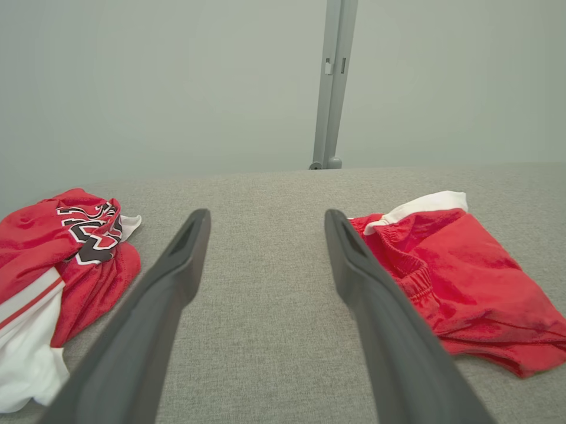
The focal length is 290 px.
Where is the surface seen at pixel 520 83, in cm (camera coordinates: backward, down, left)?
(-78.5, -34.4, -63.3)

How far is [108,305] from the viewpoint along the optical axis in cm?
23.4

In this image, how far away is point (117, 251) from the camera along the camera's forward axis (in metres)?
0.265

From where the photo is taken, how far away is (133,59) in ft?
1.928

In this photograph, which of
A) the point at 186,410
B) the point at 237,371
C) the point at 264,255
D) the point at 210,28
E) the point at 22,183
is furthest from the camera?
the point at 22,183

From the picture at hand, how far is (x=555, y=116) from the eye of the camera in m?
0.862

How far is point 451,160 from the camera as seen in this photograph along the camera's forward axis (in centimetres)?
88.9

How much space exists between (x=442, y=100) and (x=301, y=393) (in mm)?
822

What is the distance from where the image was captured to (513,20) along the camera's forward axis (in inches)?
27.17

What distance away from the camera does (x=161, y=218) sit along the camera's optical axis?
347mm

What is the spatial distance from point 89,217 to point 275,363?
23.2cm

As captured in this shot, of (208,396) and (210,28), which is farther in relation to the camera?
(210,28)

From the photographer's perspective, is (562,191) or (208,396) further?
(562,191)

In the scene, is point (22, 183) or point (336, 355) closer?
point (336, 355)

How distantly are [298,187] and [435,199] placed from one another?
181 millimetres

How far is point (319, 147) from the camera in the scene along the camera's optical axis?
2.597ft

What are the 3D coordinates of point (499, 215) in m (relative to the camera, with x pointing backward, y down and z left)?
(-0.380, 0.004, -0.272)

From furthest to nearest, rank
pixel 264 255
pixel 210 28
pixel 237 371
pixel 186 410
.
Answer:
pixel 210 28 → pixel 264 255 → pixel 237 371 → pixel 186 410

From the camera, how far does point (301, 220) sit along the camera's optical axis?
350 millimetres

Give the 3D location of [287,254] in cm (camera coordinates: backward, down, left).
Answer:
(-30.1, 4.4, -0.5)

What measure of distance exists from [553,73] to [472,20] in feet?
1.030

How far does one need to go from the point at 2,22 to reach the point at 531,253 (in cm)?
95.0

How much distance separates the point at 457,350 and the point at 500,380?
4.0cm
